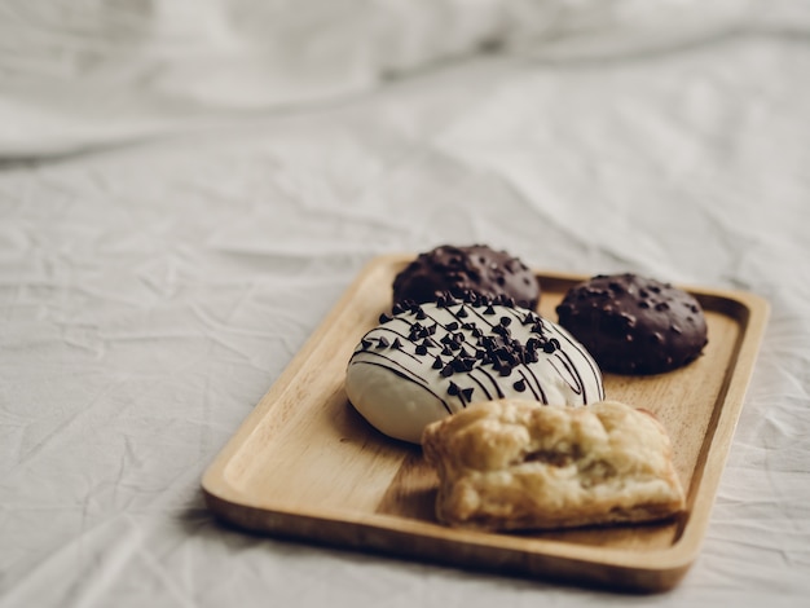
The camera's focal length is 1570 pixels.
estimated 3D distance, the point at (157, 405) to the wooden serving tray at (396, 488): 127 mm
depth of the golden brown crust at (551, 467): 564 mm
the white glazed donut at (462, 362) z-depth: 616 mm
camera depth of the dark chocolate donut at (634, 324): 672 mm
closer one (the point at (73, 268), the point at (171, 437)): the point at (171, 437)
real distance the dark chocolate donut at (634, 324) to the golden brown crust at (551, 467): 128 mm
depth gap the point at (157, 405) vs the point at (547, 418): 94 mm
